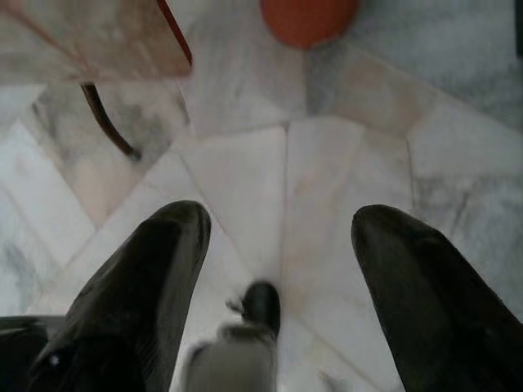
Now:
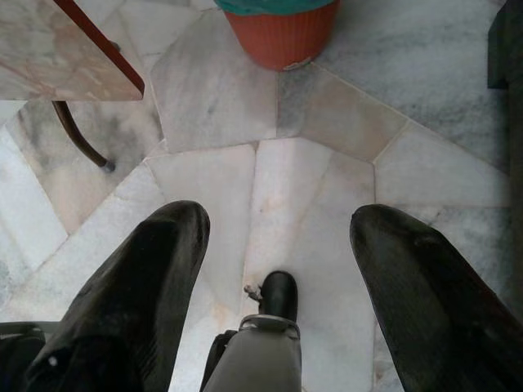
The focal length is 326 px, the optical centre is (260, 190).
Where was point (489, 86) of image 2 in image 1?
[518, 56]
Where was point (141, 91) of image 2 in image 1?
[191, 68]
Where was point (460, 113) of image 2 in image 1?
[491, 83]
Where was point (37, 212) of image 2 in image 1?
[62, 207]
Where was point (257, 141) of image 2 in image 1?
[287, 122]
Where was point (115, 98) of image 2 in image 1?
[161, 76]
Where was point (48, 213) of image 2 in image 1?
[73, 207]
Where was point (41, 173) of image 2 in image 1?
[62, 166]
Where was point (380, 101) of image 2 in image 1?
[410, 76]
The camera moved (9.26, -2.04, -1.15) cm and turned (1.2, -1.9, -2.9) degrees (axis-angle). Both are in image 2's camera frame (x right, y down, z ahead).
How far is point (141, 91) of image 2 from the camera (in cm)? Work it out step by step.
Match in image 1: (191, 68)
Lens distortion: small
Without the rotation = (191, 68) rotated by (-1.2, 1.9, 2.9) degrees = (209, 73)
Disparity in x = 209 − 141 = 68 px
Pixels from centre = 209 − 260 = -51 px
Depth = (focal length × move right − pixels from centre × move ahead) ÷ disparity = (326 × 9.26 − (-51) × (-1.15)) ÷ 68 = (3018.76 − 58.65) ÷ 68 = 2960.11 ÷ 68 = 43.5 cm
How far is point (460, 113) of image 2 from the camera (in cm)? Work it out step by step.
Match in image 1: (491, 83)
Lens distortion: small
Without the rotation = (491, 83) rotated by (-1.2, 1.9, 2.9) degrees = (511, 100)
Disparity in x = 511 − 460 = 51 px
Pixels from centre = 511 − 260 = 251 px
Depth = (focal length × move right − pixels from centre × move ahead) ÷ disparity = (326 × 9.26 − 251 × (-1.15)) ÷ 51 = (3018.76 − (-288.65)) ÷ 51 = 3307.41 ÷ 51 = 64.9 cm
